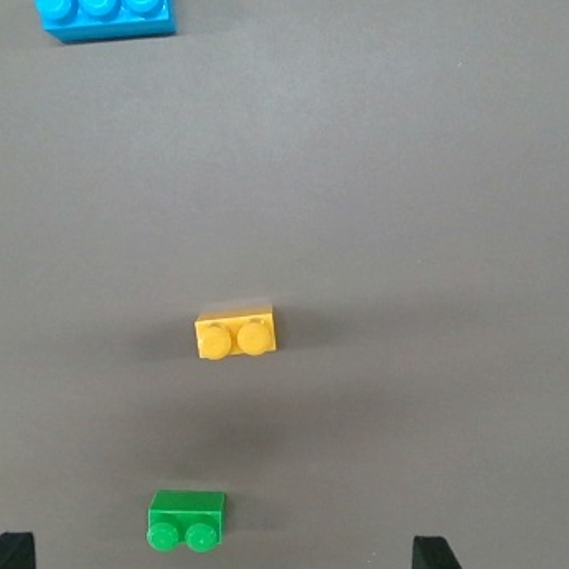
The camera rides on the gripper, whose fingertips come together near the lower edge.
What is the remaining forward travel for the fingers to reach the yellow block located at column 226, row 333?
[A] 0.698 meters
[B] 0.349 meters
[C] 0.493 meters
B

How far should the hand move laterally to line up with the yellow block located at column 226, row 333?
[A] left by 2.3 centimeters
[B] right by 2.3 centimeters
A

